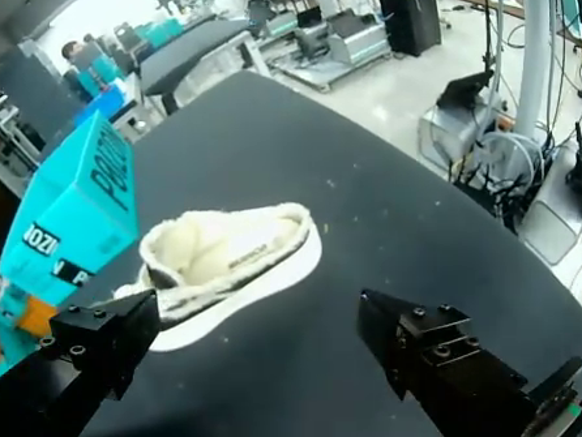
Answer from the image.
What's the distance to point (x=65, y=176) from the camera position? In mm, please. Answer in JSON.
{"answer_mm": 603}
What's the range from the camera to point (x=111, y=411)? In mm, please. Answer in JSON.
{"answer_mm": 248}
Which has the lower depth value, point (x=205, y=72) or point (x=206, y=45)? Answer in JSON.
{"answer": "point (x=206, y=45)"}
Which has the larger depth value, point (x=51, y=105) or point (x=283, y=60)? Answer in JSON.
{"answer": "point (x=283, y=60)"}
